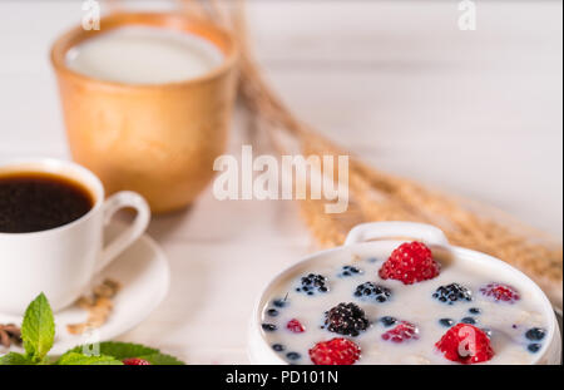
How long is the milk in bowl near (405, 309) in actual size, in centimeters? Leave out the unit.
10.9
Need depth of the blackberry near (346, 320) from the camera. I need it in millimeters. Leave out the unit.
544
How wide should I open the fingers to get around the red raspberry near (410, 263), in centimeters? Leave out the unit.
2.1
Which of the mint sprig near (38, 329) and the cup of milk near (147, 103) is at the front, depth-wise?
mint sprig
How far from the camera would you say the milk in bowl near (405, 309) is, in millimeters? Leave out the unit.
560
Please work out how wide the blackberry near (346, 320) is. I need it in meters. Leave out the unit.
0.016
